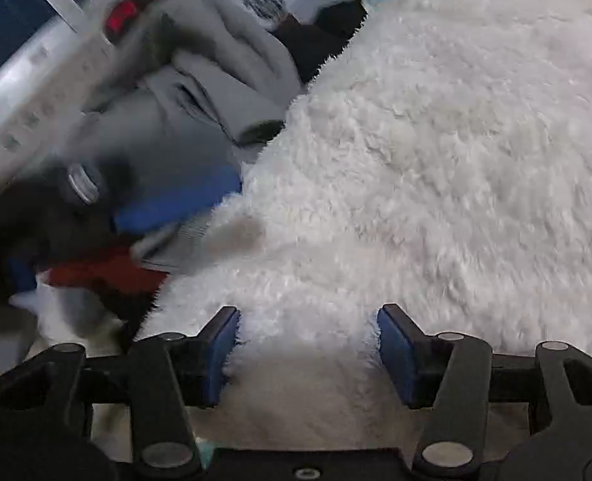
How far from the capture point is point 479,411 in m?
0.07

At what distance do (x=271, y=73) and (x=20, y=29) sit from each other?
83.5 centimetres

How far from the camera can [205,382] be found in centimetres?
9.8

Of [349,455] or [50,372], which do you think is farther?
[50,372]

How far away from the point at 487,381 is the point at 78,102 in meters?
1.04

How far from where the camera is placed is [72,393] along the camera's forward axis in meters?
0.07

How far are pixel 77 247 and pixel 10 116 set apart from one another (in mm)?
889

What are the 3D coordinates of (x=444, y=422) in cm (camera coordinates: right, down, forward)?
(2.3, 2.8, 6.7)

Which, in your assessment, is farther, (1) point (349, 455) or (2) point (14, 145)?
(2) point (14, 145)

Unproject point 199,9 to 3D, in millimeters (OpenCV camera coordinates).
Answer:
(-89, -209, 392)

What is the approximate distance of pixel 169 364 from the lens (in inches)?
3.45

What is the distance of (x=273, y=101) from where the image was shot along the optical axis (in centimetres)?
37.7

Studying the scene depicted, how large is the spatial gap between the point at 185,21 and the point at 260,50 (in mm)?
76

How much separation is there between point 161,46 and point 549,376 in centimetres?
45.3

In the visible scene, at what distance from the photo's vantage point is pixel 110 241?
8.27 inches

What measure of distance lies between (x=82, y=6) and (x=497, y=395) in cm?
111.3

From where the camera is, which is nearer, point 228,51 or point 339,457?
point 339,457

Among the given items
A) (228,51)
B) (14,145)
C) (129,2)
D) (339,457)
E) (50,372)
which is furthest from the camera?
(14,145)

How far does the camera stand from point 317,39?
409mm

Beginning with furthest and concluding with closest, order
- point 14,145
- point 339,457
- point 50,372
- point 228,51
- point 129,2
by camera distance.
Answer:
point 14,145 > point 129,2 > point 228,51 > point 50,372 > point 339,457

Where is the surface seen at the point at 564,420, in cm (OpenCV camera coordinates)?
(4.1, 2.8, 6.1)

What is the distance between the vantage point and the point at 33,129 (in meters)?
0.90

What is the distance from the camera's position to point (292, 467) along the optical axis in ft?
0.19
